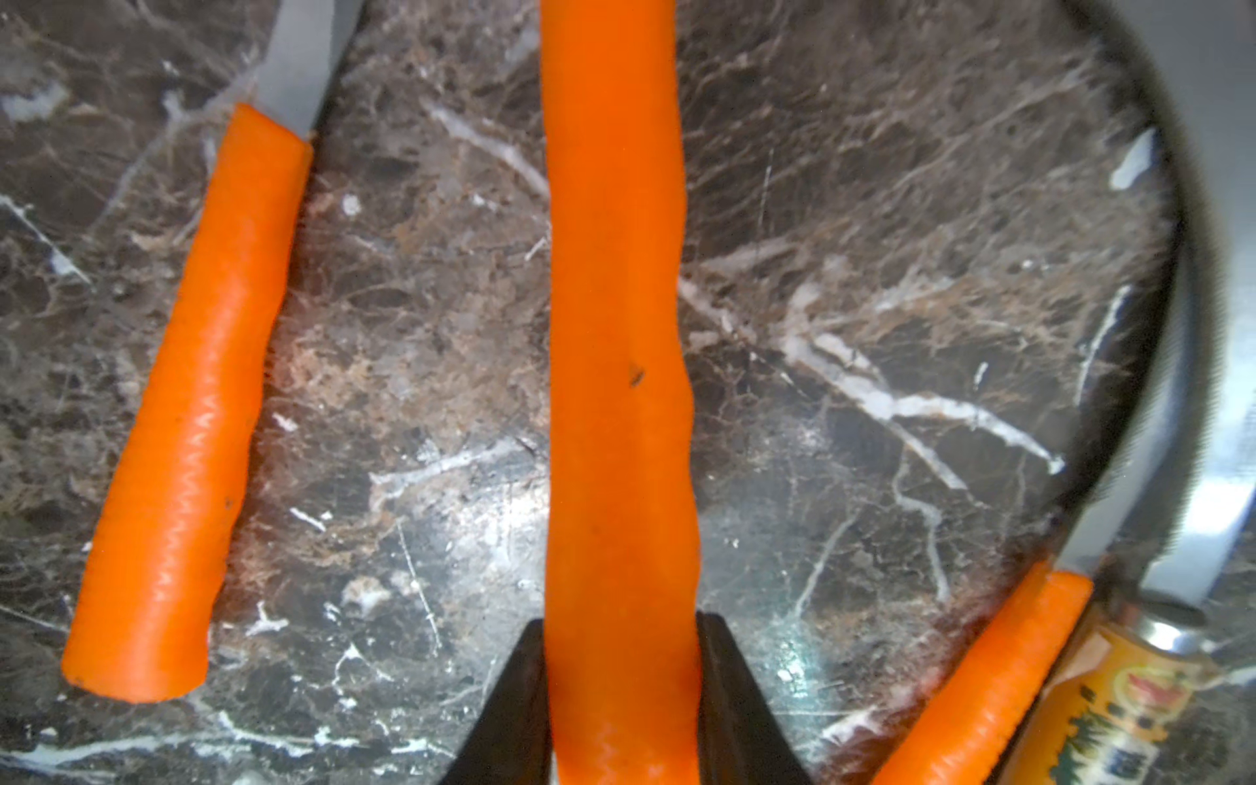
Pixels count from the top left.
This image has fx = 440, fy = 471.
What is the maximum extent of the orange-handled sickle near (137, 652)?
roughly 142 millimeters
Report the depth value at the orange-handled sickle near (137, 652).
roughly 112 millimeters
